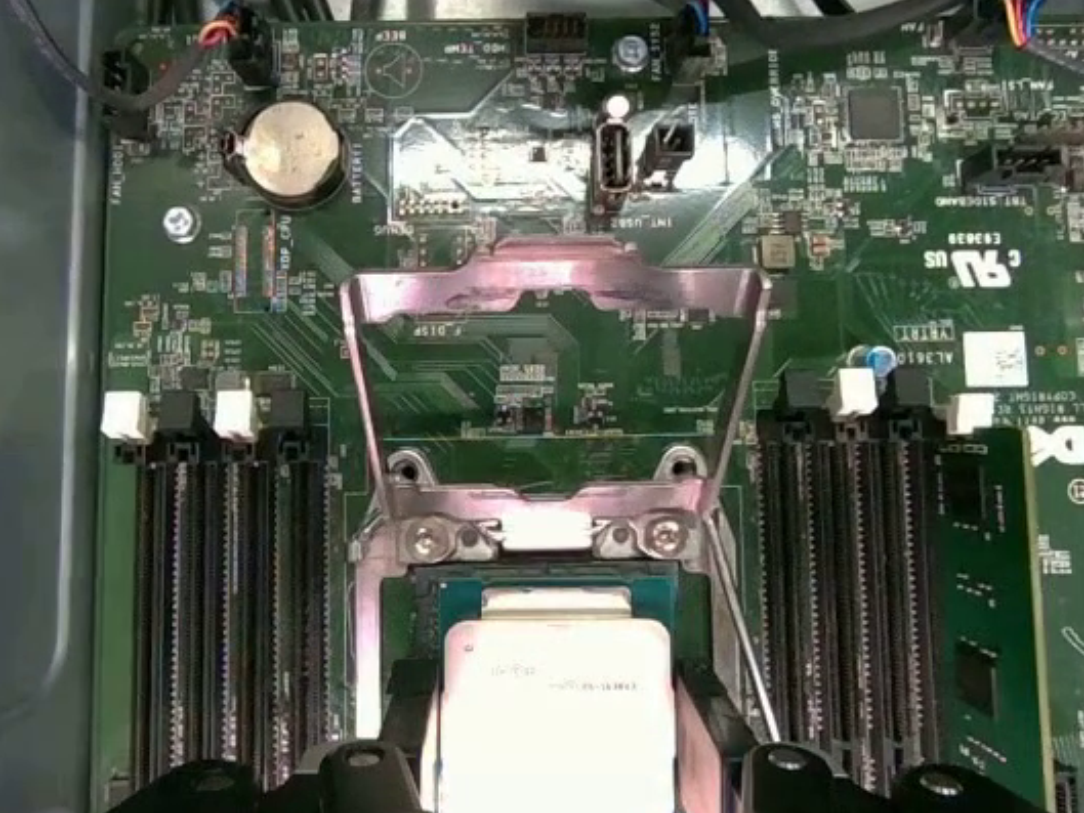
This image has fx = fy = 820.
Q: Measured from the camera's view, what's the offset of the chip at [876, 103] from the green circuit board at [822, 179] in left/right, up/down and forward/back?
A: Right: 1.2 centimetres; up: 1.6 centimetres; forward: 0.1 centimetres.
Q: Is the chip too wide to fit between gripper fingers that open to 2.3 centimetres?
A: No.
